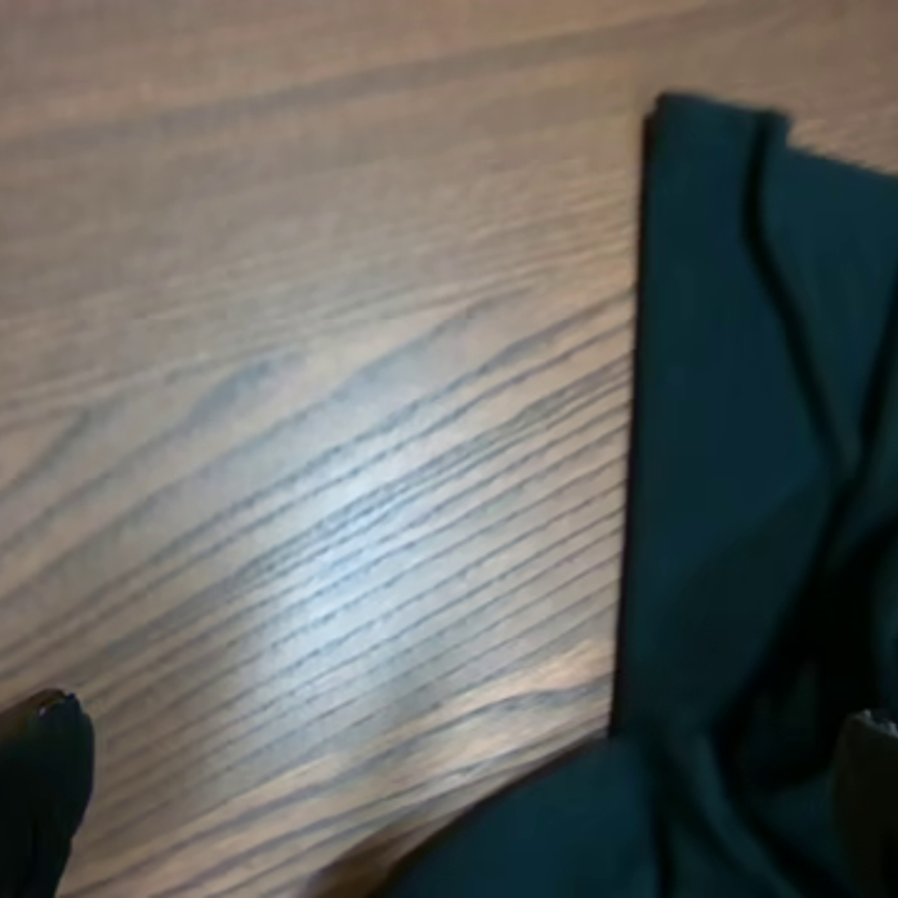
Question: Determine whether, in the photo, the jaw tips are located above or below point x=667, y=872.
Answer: Above.

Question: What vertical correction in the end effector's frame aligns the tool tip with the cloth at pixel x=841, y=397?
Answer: Down by 0.046 m.

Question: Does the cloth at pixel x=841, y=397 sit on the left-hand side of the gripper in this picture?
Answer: Nope.

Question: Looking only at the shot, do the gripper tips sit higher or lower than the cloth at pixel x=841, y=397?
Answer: Lower.

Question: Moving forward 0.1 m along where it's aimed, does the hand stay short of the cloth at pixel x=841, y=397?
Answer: Yep.

